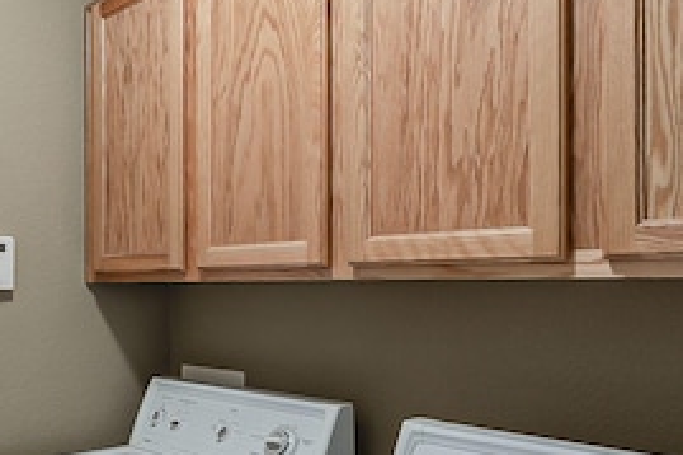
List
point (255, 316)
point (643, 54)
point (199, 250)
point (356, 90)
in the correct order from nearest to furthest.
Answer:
point (643, 54)
point (356, 90)
point (199, 250)
point (255, 316)

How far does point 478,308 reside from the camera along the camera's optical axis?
5.31ft

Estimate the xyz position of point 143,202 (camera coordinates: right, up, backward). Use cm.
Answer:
(-51, 7, -180)

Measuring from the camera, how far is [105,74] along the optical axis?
6.36 feet

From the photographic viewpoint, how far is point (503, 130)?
4.01ft

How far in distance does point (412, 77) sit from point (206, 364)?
112 cm

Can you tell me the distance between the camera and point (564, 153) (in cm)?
117

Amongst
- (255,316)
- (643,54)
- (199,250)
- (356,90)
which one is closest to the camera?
(643,54)

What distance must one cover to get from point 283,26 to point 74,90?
30.0 inches

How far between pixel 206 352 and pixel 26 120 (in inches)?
33.0

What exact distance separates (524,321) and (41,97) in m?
1.32

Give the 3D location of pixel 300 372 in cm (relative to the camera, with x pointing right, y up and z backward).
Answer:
(-11, -38, -188)

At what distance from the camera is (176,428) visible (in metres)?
1.86

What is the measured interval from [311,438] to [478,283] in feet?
1.61

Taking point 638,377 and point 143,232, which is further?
point 143,232

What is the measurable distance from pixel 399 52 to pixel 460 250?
1.20ft

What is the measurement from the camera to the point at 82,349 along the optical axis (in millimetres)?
1920

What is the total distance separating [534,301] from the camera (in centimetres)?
156

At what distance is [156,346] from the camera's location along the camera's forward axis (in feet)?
7.04

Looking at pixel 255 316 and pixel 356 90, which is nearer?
pixel 356 90

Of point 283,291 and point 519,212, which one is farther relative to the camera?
point 283,291

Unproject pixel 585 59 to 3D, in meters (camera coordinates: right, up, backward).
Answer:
(0.33, 0.23, -1.17)

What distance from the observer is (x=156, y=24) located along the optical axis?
5.92ft
